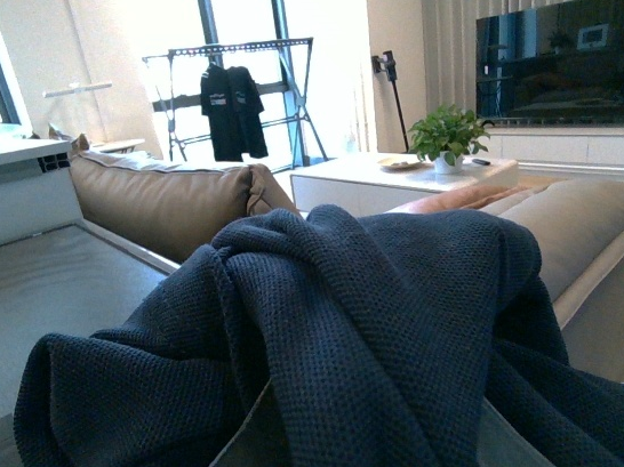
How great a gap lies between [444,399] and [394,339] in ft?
0.035

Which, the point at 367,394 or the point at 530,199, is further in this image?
the point at 530,199

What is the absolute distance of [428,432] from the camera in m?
0.062

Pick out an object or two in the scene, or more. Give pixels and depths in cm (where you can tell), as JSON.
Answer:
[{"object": "wide black television", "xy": [572, 40]}, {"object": "tan leather sofa", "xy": [160, 200], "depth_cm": 78.3}, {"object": "green potted plant", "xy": [447, 137]}]

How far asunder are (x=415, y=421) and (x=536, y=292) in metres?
0.067

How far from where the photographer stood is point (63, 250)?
0.550 meters

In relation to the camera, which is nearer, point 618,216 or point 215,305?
point 215,305

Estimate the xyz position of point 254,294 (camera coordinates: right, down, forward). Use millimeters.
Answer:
(-10, 11, 80)

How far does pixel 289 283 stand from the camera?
0.078 m

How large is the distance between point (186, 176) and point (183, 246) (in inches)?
4.65

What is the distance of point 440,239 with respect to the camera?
9.4 centimetres

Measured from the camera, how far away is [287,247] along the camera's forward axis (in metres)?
0.086

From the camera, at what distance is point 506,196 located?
1066 mm

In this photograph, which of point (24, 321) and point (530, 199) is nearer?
point (24, 321)

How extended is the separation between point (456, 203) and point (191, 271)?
1102mm

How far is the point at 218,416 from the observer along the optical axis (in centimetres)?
8.5

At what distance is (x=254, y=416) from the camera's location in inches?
2.62

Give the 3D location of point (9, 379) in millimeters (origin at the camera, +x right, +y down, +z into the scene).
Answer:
(-199, 96, 294)
